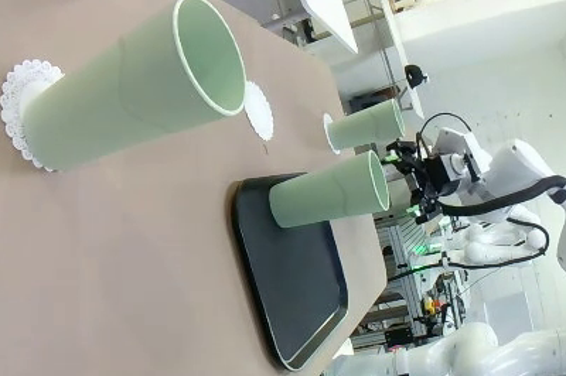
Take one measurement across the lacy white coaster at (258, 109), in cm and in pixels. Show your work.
Actual size ~ 9.7 cm
Opposite edges: (248, 81), (268, 140)
Apparent size = sqrt((268 - 248)**2 + (140 - 81)**2) = 62 px
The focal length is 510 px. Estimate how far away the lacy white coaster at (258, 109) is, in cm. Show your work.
Distance from the camera = focal length * actual size / apparent size = 510 * 9.7 / 62 = 79.8 cm
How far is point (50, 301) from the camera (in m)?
0.335
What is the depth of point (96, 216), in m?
0.398
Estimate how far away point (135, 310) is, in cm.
42.3
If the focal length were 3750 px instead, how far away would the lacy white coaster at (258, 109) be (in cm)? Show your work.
Distance from the camera = focal length * actual size / apparent size = 3750 * 9.7 / 62 = 586.7 cm
